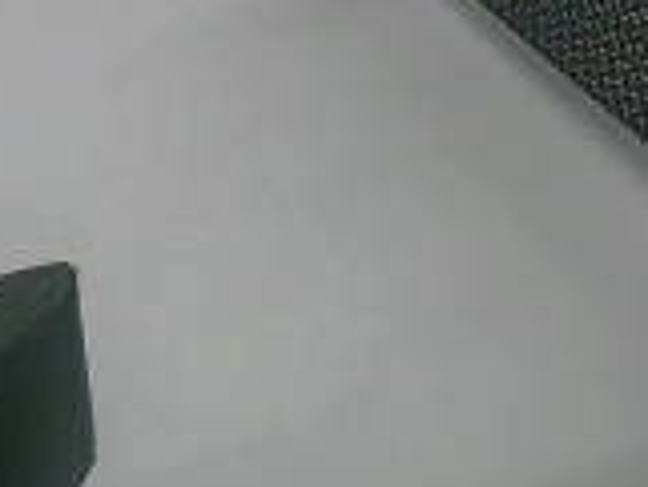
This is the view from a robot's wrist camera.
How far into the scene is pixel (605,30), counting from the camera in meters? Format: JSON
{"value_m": 0.275}

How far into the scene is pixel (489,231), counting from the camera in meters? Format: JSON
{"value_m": 0.219}

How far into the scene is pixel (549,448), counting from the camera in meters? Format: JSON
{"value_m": 0.169}

